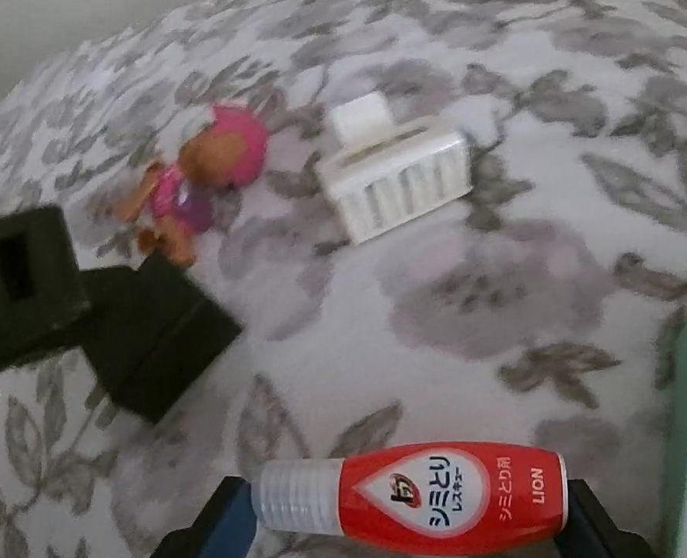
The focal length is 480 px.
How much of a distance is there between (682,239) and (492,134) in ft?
0.298

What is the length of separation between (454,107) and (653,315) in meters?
0.131

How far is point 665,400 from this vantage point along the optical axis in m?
0.116

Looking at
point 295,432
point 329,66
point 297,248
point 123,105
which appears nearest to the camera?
point 295,432

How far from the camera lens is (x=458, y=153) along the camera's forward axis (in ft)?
0.533

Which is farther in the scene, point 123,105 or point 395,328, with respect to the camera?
point 123,105

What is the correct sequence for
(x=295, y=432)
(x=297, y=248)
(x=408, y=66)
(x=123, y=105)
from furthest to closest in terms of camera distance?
(x=123, y=105), (x=408, y=66), (x=297, y=248), (x=295, y=432)

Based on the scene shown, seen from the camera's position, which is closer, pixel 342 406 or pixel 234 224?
pixel 342 406

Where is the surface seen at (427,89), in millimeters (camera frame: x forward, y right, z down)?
(227, 39, -97)

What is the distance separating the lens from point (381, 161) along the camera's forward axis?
0.160 metres

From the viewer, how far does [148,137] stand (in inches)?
11.41

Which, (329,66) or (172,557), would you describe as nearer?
(172,557)

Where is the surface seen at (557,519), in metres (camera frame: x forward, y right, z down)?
(0.088, 0.047, 0.052)

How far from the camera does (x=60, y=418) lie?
0.183m

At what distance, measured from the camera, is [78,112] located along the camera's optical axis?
381 millimetres

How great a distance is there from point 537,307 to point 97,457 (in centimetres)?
17.6

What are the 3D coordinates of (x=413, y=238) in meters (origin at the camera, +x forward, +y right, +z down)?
(0.176, 0.026, -0.015)

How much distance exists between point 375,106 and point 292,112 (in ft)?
0.250

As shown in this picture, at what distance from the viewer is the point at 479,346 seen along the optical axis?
0.145m

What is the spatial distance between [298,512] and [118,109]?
353 millimetres

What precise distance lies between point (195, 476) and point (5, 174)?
0.407m

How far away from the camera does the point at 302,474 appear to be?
0.109 metres

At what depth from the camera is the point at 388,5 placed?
301 mm
